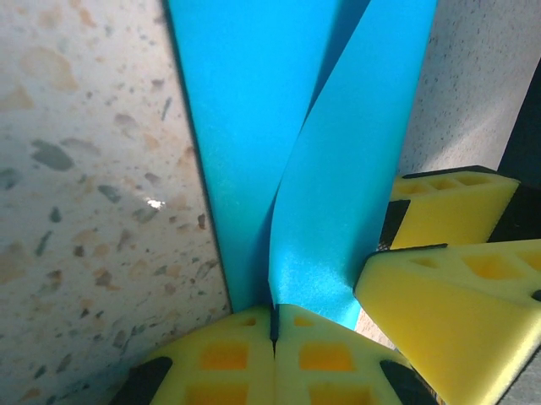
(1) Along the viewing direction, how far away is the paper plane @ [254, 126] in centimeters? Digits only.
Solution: 6.3
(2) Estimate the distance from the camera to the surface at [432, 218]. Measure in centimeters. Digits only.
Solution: 11.9
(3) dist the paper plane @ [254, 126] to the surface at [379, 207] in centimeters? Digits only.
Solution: 5.3
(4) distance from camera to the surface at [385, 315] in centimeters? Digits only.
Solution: 8.5
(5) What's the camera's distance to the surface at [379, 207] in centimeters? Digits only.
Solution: 9.9
